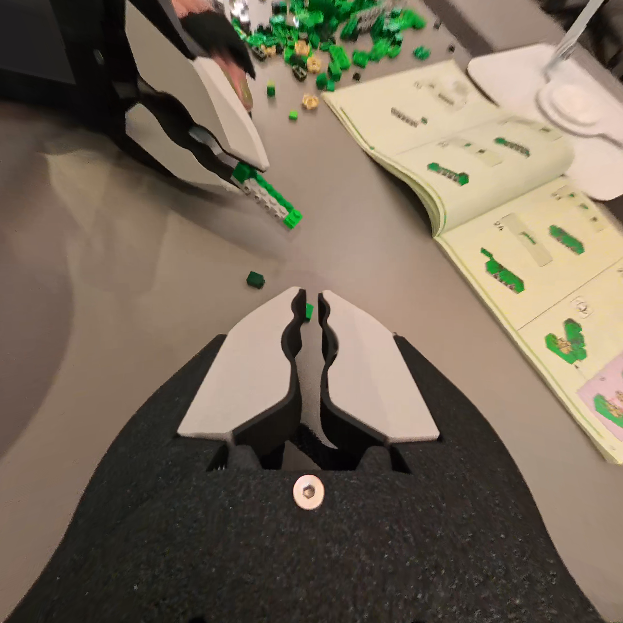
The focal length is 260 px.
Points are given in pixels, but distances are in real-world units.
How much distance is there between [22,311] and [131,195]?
107mm

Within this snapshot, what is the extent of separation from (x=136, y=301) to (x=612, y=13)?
3.73 m

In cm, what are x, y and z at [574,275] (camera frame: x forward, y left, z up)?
(22.6, -22.7, 3.1)

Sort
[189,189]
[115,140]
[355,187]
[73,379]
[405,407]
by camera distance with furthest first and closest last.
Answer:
1. [355,187]
2. [189,189]
3. [115,140]
4. [73,379]
5. [405,407]

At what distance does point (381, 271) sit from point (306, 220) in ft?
0.24

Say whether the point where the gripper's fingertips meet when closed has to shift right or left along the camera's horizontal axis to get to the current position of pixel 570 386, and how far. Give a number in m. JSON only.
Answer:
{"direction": "right", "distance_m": 0.189}

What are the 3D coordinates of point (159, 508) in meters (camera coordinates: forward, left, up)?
(0.047, 0.027, -0.035)

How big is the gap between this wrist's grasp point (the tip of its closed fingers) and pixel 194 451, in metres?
0.10

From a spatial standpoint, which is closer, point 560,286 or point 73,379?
point 73,379

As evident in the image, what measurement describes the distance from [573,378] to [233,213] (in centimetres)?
28.8

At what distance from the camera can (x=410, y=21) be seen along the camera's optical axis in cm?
32.6

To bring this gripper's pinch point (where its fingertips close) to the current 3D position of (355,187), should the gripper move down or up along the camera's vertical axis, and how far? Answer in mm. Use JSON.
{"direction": "up", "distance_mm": 102}

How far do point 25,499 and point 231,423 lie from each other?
6.38 inches

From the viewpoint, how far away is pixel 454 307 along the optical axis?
20.5 cm

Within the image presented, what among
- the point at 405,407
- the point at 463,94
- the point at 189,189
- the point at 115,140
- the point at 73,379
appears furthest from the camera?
the point at 463,94

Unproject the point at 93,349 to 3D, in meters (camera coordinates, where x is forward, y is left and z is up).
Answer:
(0.164, 0.137, -0.024)

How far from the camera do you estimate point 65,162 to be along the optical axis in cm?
20.6

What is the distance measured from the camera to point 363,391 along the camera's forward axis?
7.4 centimetres

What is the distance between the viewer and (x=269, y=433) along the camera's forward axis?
0.225 feet

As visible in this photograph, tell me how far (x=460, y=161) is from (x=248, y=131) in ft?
0.62

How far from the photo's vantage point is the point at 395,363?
0.274 feet

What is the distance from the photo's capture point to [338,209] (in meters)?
0.22

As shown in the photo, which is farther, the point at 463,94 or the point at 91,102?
the point at 463,94

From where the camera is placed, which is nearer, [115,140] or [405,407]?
[405,407]

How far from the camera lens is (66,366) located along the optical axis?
159 millimetres

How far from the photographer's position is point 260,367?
0.08 metres

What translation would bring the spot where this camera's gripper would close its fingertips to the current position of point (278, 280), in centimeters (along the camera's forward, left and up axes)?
(5.2, 2.5, 1.4)
